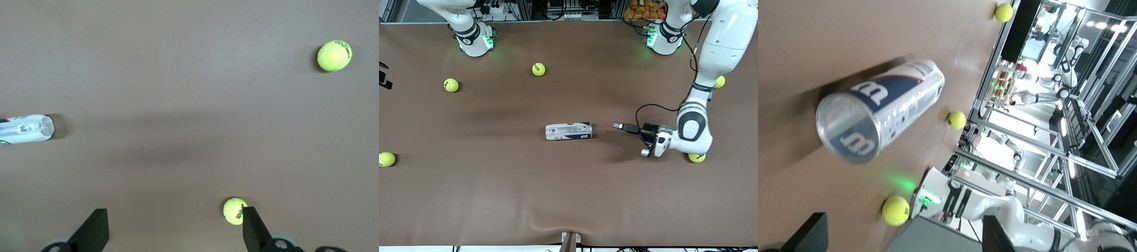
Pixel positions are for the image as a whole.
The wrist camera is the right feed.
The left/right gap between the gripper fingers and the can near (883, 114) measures 0.028 m left.
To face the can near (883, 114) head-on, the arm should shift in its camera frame up.
